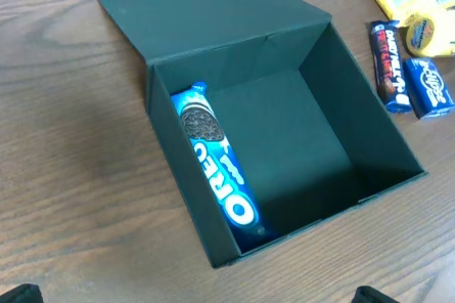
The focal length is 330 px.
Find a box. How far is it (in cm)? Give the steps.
Pixel: (319, 144)
Edges: (158, 135), (347, 51)
Size in the image = sqrt((347 - 158)^2 + (135 - 51)^2) = 207 px
True size: about 21.7 cm
Depth = focal length * true size / size in the image = 330 * 21.7 / 207 = 34.6 cm
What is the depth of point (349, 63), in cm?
34.3
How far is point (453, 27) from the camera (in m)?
0.404
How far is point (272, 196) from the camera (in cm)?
35.2
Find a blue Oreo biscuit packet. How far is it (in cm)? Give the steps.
Pixel: (433, 101)
Edges: (410, 92), (443, 81)
Size in the image = sqrt((443 - 410)^2 + (92 - 81)^2) = 35 px
True size: about 4.3 cm
Depth = focal length * true size / size in the image = 330 * 4.3 / 35 = 40.5 cm
